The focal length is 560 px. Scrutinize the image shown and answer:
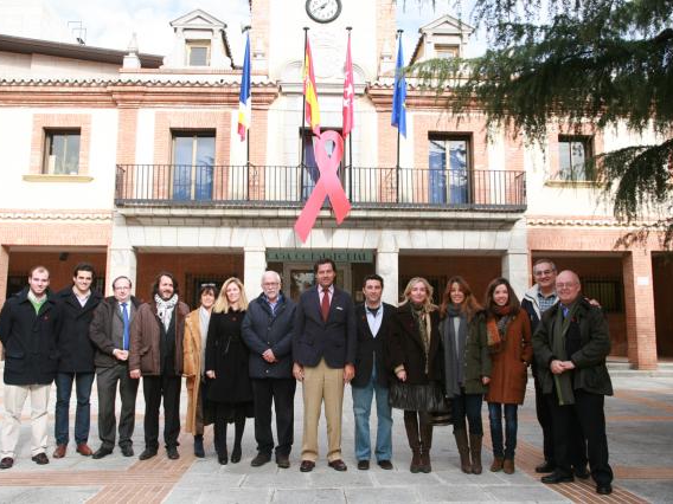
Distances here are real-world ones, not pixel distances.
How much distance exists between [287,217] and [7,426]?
324 inches

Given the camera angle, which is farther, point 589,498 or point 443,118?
point 443,118

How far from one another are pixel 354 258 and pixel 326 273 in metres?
7.84

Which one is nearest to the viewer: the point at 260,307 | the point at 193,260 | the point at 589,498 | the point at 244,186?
the point at 589,498

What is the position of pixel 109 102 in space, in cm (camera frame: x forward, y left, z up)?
(1355, 550, 363)

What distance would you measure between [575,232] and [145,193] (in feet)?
33.7

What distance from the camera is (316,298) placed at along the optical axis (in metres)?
5.25

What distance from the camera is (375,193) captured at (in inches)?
532

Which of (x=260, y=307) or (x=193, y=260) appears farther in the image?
(x=193, y=260)

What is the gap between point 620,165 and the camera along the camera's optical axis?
234 inches

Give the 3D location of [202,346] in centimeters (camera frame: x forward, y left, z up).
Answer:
(559, 134, -94)

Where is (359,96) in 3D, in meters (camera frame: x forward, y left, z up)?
(13.91, -0.57, 3.84)

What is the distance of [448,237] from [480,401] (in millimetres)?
8329

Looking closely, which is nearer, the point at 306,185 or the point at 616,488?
the point at 616,488

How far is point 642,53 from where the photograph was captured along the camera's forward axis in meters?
4.63

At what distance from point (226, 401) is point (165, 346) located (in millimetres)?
872

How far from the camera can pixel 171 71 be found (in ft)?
45.6

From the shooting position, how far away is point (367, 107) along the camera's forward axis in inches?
547

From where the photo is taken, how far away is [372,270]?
14.9 m

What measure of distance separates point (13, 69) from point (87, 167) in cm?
621

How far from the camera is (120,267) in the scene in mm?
12838

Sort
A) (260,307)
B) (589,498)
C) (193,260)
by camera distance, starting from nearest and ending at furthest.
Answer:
(589,498)
(260,307)
(193,260)

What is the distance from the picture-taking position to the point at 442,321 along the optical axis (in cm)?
519
